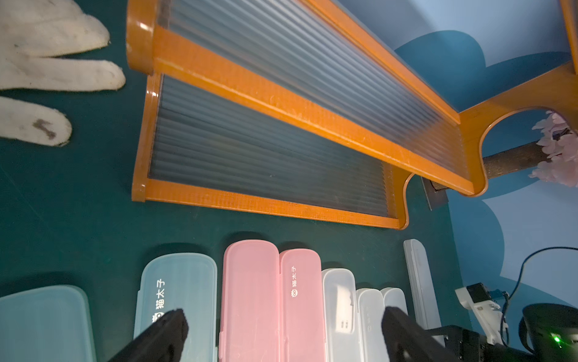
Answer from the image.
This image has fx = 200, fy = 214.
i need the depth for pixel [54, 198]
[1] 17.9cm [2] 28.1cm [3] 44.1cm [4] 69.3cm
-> [1] 17.9cm
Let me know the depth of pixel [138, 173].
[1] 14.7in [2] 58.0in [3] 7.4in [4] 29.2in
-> [3] 7.4in
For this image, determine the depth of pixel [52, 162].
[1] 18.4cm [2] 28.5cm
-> [1] 18.4cm
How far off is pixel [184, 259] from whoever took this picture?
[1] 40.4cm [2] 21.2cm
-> [2] 21.2cm
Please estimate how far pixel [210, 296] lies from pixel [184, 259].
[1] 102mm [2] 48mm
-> [2] 48mm
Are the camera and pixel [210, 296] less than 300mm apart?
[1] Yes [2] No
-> [1] Yes
